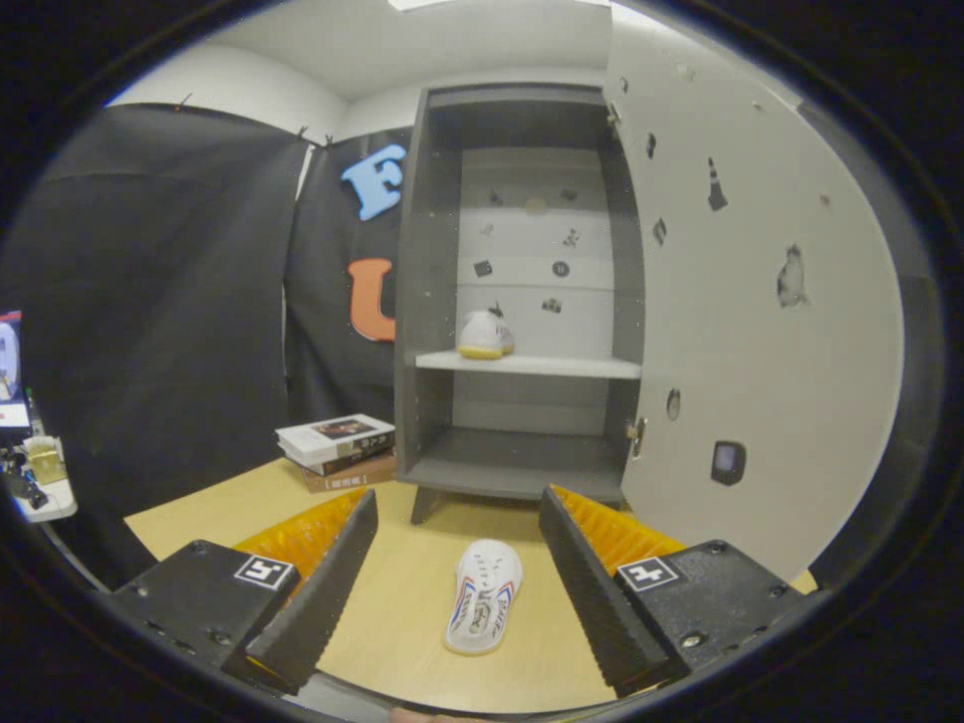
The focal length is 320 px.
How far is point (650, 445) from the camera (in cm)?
34.6
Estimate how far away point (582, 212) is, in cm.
62.2
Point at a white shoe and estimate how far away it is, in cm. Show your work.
Position in the image: (483, 334)
Edges: (457, 344), (508, 327)
Apparent span = sqrt((508 - 457)**2 + (344 - 327)**2) = 54 px
Physical span ~ 8.0 cm
Distance = focal length * physical span / apparent span = 320 * 8.0 / 54 = 47.4 cm
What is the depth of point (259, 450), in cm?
94.6
